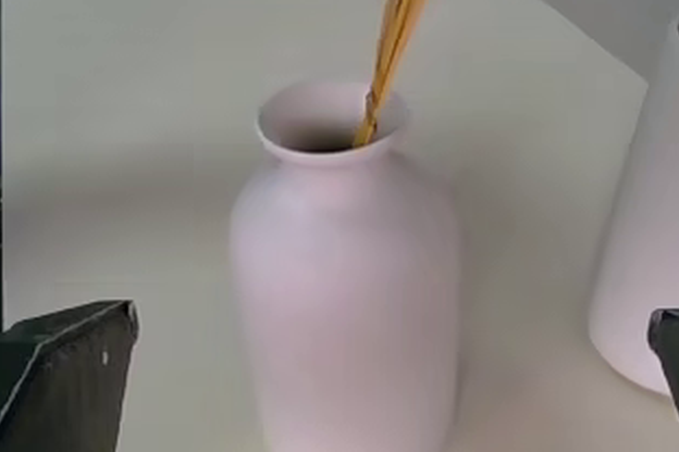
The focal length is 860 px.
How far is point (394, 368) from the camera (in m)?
0.27
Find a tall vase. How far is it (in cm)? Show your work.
Position in the image: (344, 235)
Opposite edges: (236, 287), (458, 287)
Span in the image = 458 − 236 = 222 px
Physical span ≈ 7.0 cm
Depth = focal length × physical span / span in the image = 860 × 7.0 / 222 = 27.1 cm
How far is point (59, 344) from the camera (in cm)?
8.0
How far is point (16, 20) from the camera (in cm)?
67.1
